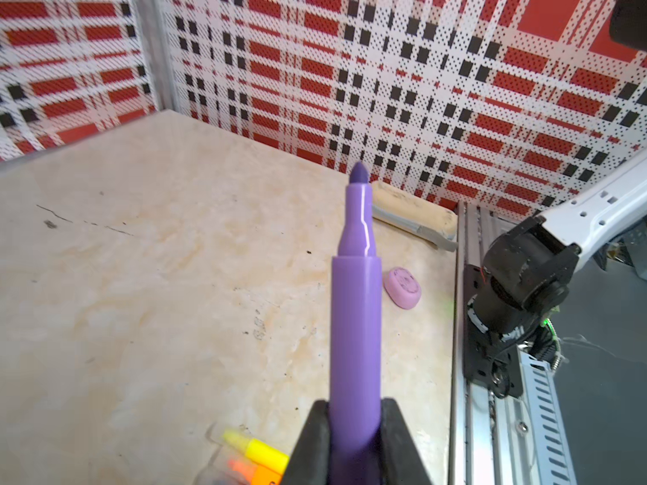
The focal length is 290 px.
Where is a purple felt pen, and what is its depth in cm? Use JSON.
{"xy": [354, 406], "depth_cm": 7.1}
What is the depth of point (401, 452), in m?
0.06
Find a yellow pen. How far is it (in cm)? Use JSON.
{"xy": [224, 434], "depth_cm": 26.1}
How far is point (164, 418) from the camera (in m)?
0.26
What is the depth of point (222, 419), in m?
0.27
